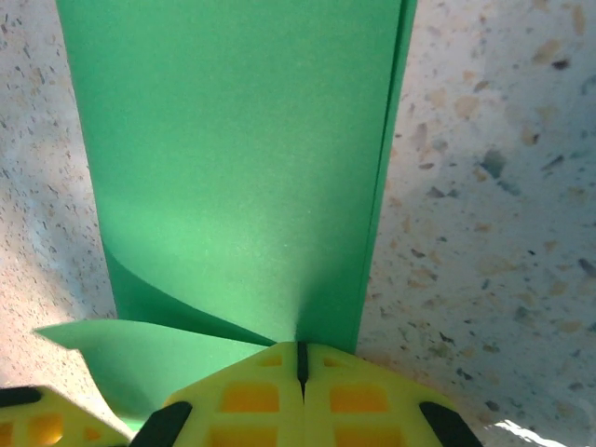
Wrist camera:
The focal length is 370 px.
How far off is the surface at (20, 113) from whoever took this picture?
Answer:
The depth is 0.131 m.
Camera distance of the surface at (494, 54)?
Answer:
The camera is 0.050 m from the surface at (494, 54).
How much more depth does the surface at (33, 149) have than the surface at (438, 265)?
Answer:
My estimate is 0.070 m.
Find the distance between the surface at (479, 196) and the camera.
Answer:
0.058 m.
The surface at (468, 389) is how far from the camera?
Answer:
Depth: 0.072 m.
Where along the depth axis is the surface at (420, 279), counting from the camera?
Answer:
I'd estimate 0.069 m.
